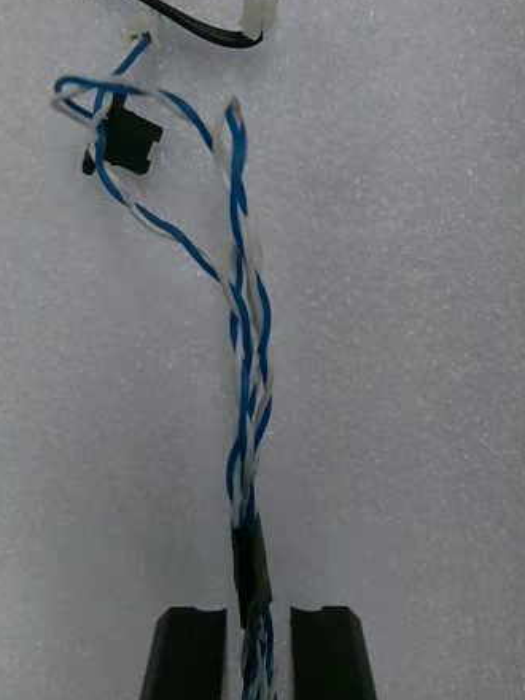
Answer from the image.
Let me know the depth of the point at (64, 544).
approximately 11.6 cm
Guess how far the point at (234, 250) is from the lens.
approximately 10.9 cm
From the viewpoint of this shot, is the white plug at (263, 11) under 20 cm away? Yes or no?
yes
Find the depth of the point at (113, 334).
approximately 11.1 cm
